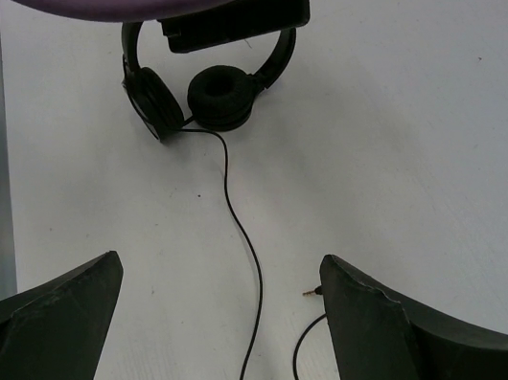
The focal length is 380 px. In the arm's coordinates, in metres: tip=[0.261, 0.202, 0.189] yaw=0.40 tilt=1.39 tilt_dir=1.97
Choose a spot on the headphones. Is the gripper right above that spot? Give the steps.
Headphones: pixel (221, 94)
Where the gripper would land: (235, 345)
Offset right in the picture ≈ -0.014 m
Offset up in the picture ≈ 0.241 m
Picture right, in the arm's axes = (cos(yaw), sin(yaw)) = (cos(0.40), sin(0.40)) = (0.921, 0.389)
Picture up, in the arm's axes = (-sin(yaw), cos(yaw)) = (-0.389, 0.921)
Move = offset right * picture right + offset up * picture up = -0.014 * (0.921, 0.389) + 0.241 * (-0.389, 0.921) = (-0.107, 0.217) m
New position = tip + move = (0.261, 0.202) + (-0.107, 0.217) = (0.154, 0.419) m
Length of the move = sqrt((-0.107)^2 + 0.217^2) = 0.242 m
Lined up (within 0.02 m)? 0.242 >= 0.02, so no
